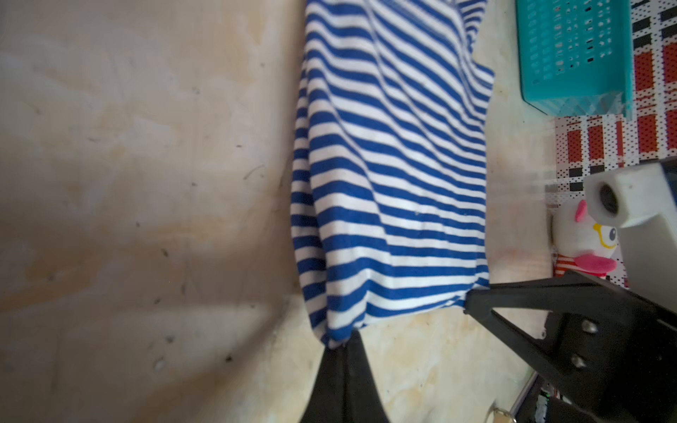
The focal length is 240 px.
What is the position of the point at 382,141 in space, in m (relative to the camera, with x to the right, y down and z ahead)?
(0.020, -0.032, 0.117)

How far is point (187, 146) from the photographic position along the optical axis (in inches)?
3.26

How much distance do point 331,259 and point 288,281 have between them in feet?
0.099

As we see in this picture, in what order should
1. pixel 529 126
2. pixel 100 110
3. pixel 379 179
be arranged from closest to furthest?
pixel 100 110, pixel 379 179, pixel 529 126

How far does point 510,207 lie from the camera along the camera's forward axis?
31.1 centimetres

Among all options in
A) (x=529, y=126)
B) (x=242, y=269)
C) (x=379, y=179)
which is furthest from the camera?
(x=529, y=126)

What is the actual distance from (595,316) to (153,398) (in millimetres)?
218

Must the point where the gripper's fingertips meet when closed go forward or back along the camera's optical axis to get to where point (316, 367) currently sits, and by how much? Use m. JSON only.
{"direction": "forward", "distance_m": 0.023}

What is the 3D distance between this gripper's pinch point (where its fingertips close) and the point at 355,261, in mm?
32

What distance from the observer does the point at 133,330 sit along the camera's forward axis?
0.074 metres

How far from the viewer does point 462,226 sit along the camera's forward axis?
0.556 feet

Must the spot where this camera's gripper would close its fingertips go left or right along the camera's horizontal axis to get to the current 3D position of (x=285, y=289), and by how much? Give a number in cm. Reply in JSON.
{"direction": "left", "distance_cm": 2.5}

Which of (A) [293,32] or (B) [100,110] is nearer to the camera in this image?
(B) [100,110]

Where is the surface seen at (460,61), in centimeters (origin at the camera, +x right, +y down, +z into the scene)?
(8.3, -9.6, 16.4)

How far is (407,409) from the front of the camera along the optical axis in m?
0.163

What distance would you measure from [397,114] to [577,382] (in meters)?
0.182

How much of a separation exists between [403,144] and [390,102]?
0.021m

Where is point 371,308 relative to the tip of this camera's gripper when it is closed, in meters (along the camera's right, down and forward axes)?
(0.014, -0.008, 0.013)

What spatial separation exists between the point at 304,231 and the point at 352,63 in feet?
0.243

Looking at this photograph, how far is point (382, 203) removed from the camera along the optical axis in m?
0.118

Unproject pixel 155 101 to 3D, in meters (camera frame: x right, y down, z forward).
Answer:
(-0.060, -0.033, 0.077)

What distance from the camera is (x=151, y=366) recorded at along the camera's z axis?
77 mm

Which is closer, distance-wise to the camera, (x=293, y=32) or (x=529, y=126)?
(x=293, y=32)

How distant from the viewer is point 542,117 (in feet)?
1.466

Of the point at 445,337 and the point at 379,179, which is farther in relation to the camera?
the point at 445,337

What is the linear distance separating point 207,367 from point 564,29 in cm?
47.9

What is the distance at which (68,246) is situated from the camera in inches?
2.58
